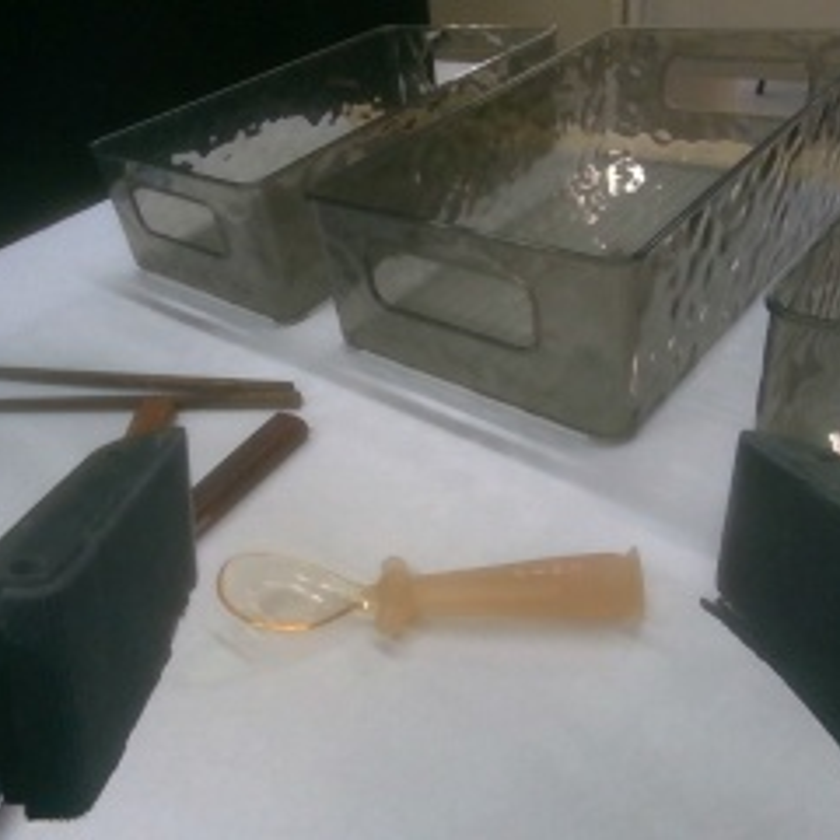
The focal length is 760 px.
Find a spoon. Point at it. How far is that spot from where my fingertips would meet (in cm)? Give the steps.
Where the fingertips would meet: at (447, 479), depth ≈ 11.2 cm
Spoon: at (288, 596), depth ≈ 25.3 cm
Forward = object depth − fingertip depth = 25.3 − 11.2 = 14.1 cm
Right of the fingertips ≈ -4.1 cm
Down from the fingertips ≈ 5.0 cm
Straight-line distance = √(forward² + right² + down²) = √(14.1² + (-4.1)² + 5.0²) = 15.5 cm
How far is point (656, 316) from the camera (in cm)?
26.2
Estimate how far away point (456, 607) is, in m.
0.23
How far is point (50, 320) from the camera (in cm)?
44.0
